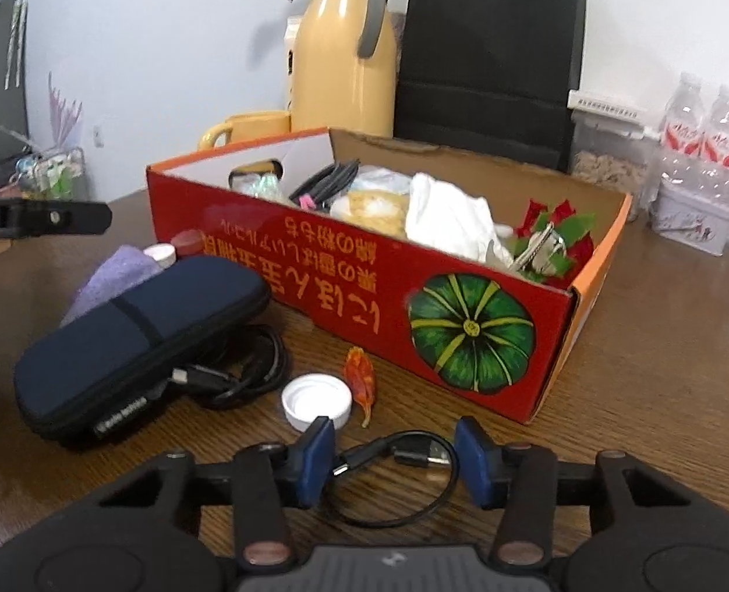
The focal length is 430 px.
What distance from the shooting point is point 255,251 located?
25.4 cm

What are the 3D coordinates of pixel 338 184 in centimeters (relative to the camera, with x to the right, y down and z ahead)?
(-2.3, -9.4, 35.5)

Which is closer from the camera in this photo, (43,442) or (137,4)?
(43,442)

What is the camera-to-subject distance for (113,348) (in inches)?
6.58

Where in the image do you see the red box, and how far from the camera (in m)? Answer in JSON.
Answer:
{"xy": [371, 276], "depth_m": 0.203}

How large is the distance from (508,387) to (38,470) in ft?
0.729

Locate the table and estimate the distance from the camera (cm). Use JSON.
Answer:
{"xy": [686, 347], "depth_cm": 24.0}

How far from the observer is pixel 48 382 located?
14.9 centimetres

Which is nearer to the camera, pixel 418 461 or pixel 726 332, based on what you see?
pixel 418 461

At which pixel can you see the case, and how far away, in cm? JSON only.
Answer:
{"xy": [138, 335], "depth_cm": 17.5}

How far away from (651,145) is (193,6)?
1089 millimetres

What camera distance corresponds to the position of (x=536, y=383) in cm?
16.9

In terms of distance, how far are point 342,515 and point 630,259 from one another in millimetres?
368

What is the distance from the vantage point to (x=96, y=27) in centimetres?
113.7

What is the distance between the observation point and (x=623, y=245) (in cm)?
39.6

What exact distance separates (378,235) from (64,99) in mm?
2033

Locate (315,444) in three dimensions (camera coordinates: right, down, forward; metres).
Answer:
(-0.013, 0.039, 0.108)

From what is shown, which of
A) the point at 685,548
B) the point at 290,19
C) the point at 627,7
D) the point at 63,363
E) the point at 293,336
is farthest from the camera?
the point at 290,19

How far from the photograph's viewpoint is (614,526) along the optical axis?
0.173 ft

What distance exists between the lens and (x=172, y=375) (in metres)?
0.180
